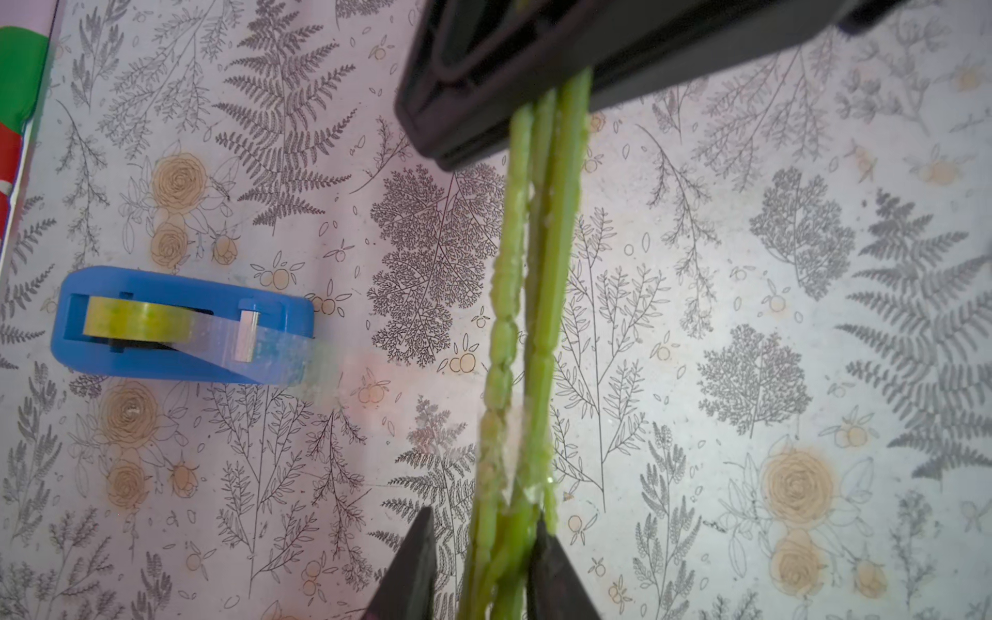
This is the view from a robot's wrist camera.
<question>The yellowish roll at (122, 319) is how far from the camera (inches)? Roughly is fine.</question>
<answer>7</answer>
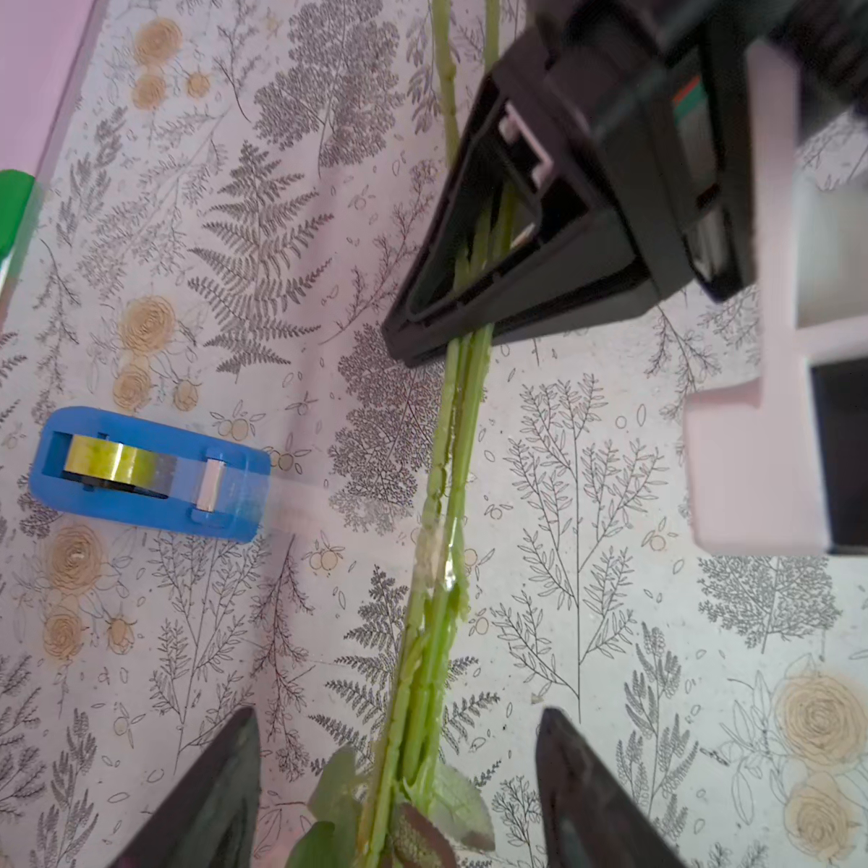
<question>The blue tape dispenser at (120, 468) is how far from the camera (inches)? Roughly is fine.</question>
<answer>10</answer>
